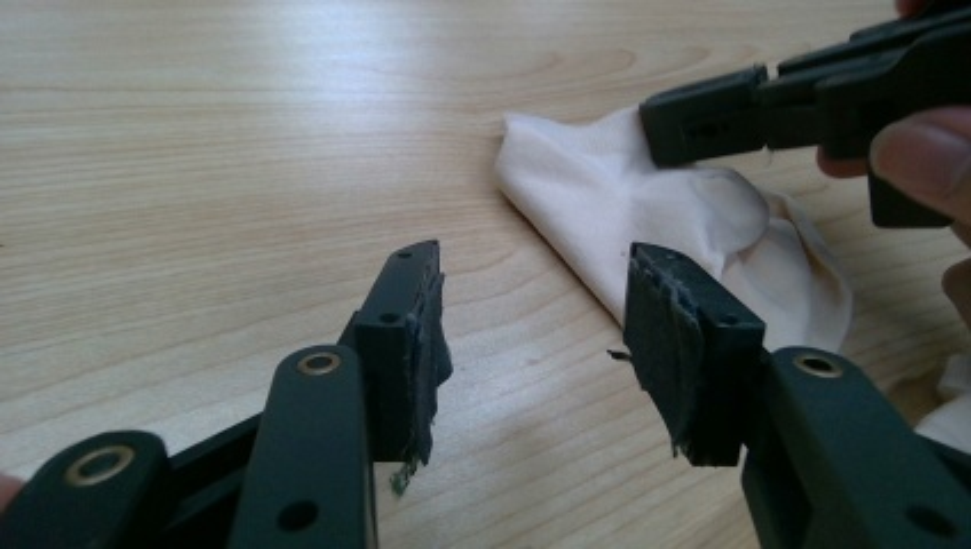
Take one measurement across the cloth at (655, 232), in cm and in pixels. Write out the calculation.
Actual size ≈ 13.4 cm
Edges: (501, 143), (842, 340)
Apparent size = √((842 - 501)² + (340 - 143)²) = 394 px
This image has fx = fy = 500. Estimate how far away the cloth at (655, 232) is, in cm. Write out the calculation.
Depth = focal length × actual size / apparent size = 500 × 13.4 / 394 = 17.0 cm
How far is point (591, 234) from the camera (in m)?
0.15
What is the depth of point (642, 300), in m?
0.10
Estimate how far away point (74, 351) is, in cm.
11.1
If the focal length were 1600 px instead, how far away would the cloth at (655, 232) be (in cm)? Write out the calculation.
Depth = focal length × actual size / apparent size = 1600 × 13.4 / 394 = 54.4 cm
